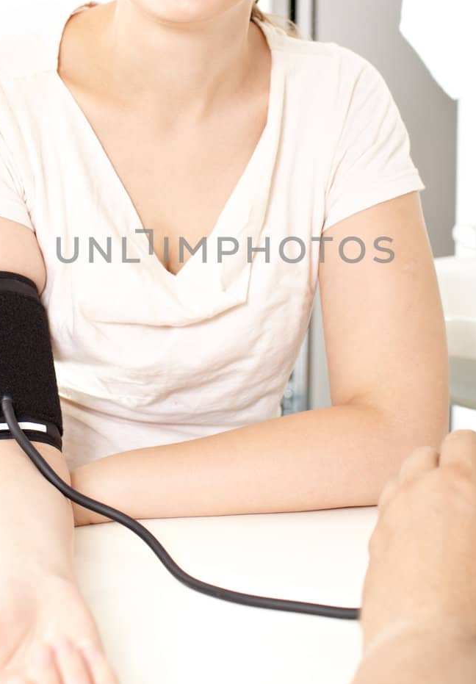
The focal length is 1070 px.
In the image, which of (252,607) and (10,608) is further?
(252,607)

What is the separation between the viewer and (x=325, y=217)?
1025 mm

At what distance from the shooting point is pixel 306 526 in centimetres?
79

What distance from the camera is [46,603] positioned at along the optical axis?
56cm

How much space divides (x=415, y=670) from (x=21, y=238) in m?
0.56

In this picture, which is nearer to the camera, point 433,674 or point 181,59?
point 433,674

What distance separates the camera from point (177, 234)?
3.29 feet

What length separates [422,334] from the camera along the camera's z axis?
93cm

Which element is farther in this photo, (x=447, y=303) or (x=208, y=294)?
(x=447, y=303)

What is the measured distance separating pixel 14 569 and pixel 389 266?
1.58 ft

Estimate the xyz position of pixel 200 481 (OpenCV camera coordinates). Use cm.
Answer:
(-3, 10, 80)

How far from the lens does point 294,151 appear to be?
3.37 feet

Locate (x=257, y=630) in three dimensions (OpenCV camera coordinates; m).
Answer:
(0.01, 0.16, 0.60)

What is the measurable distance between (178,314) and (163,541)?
10.8 inches

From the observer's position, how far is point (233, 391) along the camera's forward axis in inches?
41.1

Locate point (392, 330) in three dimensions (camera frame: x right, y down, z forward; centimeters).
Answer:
(13, -1, 93)

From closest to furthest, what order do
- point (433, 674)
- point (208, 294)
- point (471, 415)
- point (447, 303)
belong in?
point (433, 674) < point (208, 294) < point (447, 303) < point (471, 415)

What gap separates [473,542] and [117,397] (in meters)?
0.52

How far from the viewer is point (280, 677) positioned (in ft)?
1.82

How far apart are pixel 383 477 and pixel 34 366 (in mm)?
284

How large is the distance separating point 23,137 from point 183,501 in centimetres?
37

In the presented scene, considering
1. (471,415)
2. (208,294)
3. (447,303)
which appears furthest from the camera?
(471,415)

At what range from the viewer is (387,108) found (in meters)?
1.06
